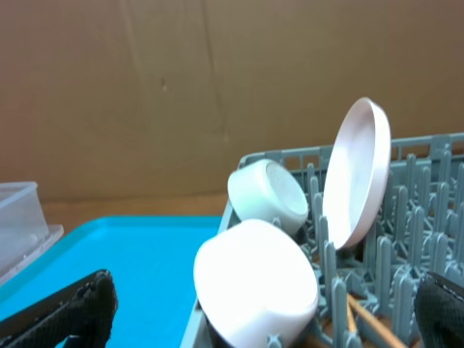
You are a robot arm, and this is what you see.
Are my fingertips within 400 millimetres of the white cup at pixel [265, 192]?
yes
